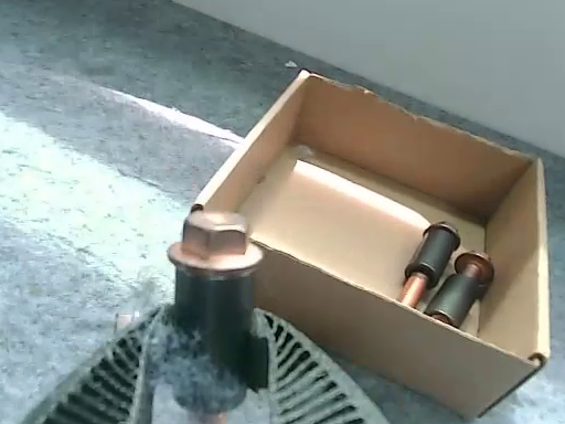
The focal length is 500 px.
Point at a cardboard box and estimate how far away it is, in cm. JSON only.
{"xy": [329, 129], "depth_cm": 33.1}
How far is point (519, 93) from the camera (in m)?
0.394
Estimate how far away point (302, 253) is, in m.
0.271
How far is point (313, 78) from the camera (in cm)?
31.5
